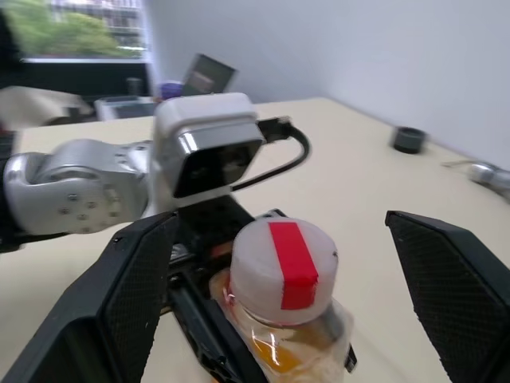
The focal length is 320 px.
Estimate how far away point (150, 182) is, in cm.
18.1
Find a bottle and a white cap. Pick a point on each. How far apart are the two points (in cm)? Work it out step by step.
Bottle: at (273, 294), depth ≈ 10.2 cm
White cap: at (284, 266), depth ≈ 10.3 cm
Gap across the image ≈ 1.0 cm
Depth gap = 10.3 − 10.2 = 0.1 cm
Total distance = √(gap across the image² + depth gap²) = √(1.0² + 0.1²) = 1.0 cm
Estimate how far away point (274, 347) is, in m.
0.11
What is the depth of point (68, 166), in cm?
20.0
